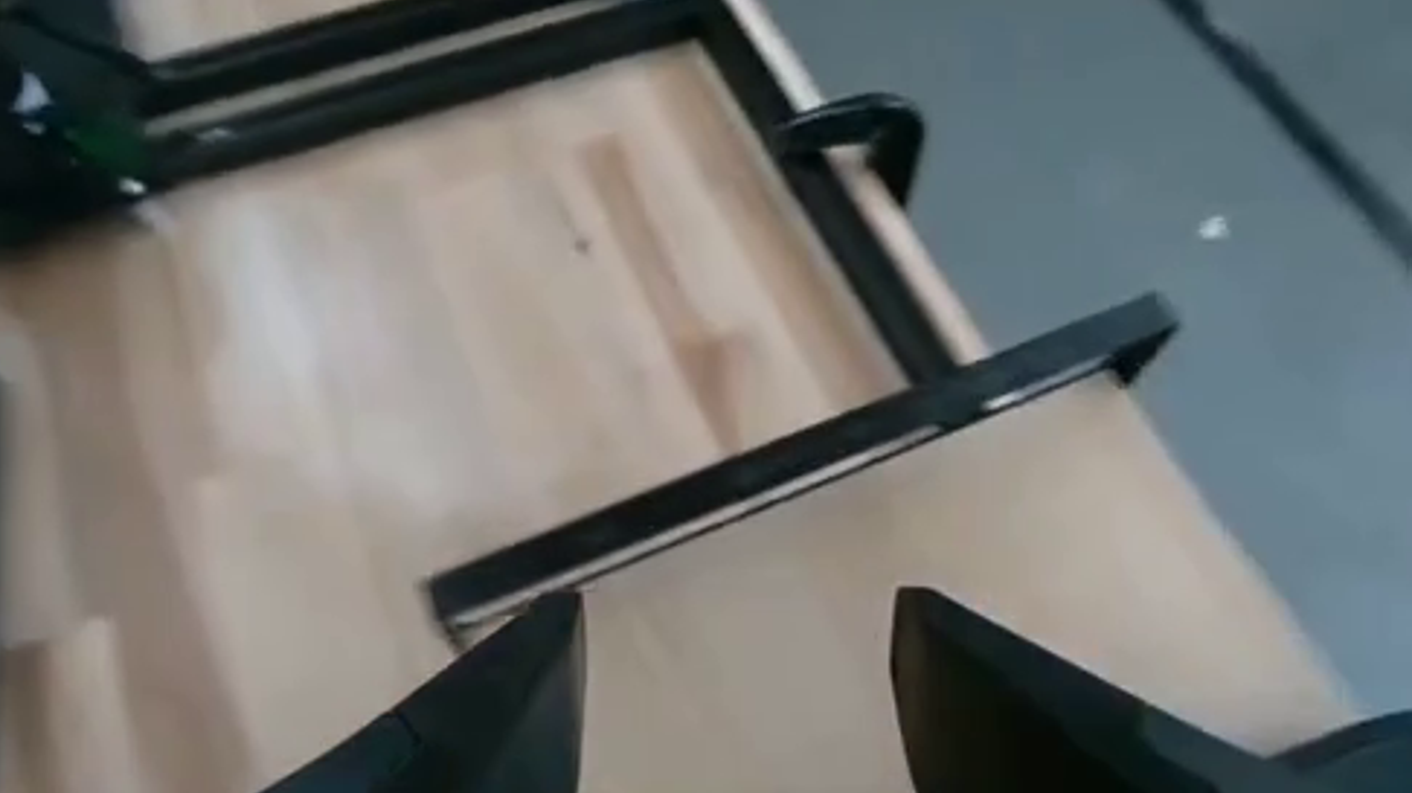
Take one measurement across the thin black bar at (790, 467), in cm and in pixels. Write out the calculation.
Real size ≈ 21.2 cm
Edges: (430, 602), (1176, 323)
Size in pixels = √((1176 − 430)² + (602 − 323)²) = 796 px
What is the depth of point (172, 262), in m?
0.472
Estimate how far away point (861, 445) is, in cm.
24.4
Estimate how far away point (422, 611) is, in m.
0.395
